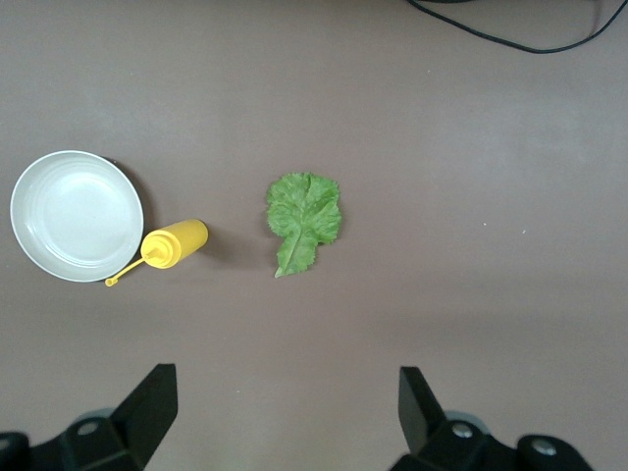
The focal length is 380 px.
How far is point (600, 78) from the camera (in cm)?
56.4
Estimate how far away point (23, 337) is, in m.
0.619
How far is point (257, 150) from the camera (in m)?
0.576
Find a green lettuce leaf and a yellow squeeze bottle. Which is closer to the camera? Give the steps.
Green lettuce leaf: at (304, 213), depth ≈ 57.1 cm
Yellow squeeze bottle: at (169, 244), depth ≈ 44.7 cm
Compare the depths: 44.7 < 57.1
Closer to the camera: yellow squeeze bottle
